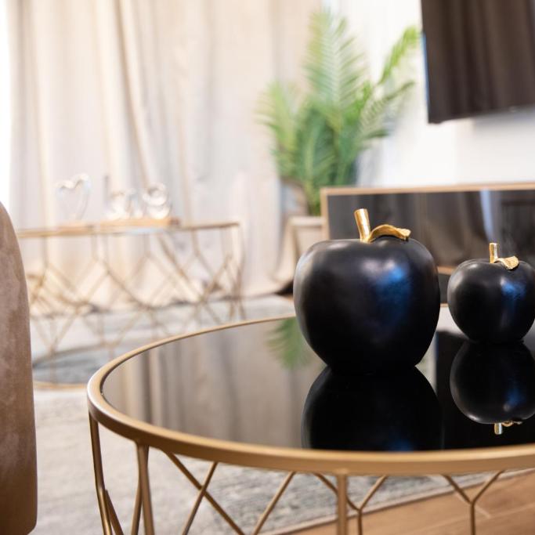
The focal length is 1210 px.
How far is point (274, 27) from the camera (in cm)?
437.0
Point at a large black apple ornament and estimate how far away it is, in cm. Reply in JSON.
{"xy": [368, 300], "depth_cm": 130.5}
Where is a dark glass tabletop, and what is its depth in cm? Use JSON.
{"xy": [439, 390], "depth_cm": 129.1}
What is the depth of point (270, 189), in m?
4.379
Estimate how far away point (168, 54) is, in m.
4.202
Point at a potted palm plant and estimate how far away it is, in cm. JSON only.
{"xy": [334, 107], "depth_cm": 415.0}
